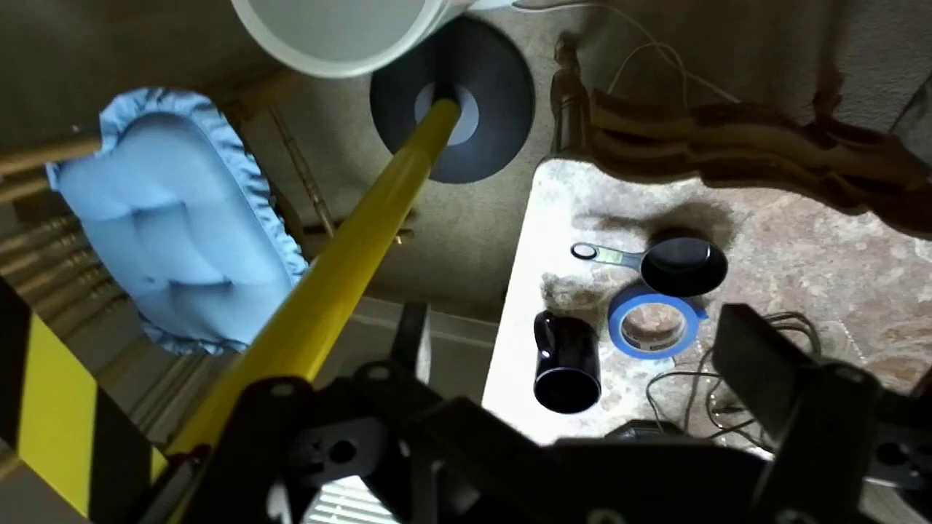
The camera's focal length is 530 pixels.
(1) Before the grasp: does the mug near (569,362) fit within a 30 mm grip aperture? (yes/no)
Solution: no
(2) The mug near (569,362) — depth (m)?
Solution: about 0.637 m
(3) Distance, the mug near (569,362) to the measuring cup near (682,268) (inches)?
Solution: about 6.8 in
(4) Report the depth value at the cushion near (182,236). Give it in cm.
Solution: about 86.9 cm
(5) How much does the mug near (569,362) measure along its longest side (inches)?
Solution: about 4.8 in
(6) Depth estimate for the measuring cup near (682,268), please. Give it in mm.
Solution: about 628 mm
